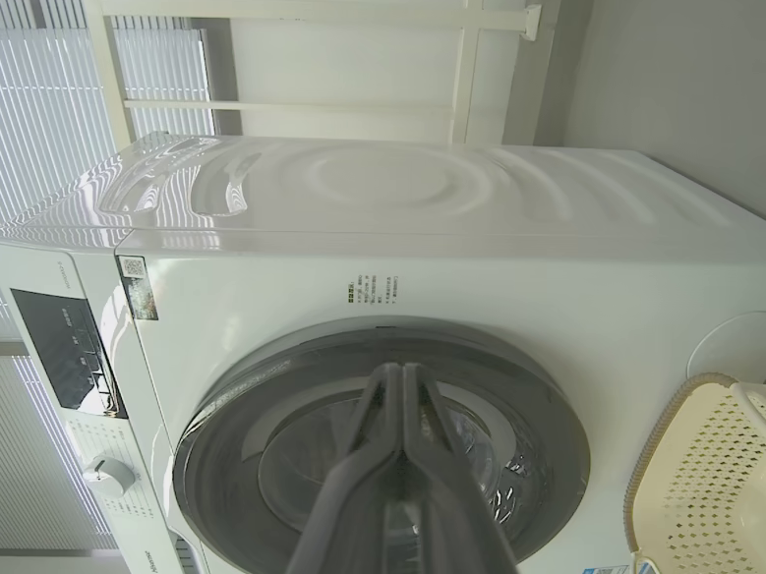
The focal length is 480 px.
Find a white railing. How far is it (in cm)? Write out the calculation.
Location: (465, 17)
Edge pixels: (92, 48), (476, 48)
Apparent span = 476 − 92 = 384 px
Real span ≈ 87.7 cm
Depth = focal length × real span / apparent span = 480 × 87.7 / 384 = 109.6 cm
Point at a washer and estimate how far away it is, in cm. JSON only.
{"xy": [243, 267], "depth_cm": 43.5}
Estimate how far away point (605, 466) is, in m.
0.604
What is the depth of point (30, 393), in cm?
172.3
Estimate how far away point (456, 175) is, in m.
0.654
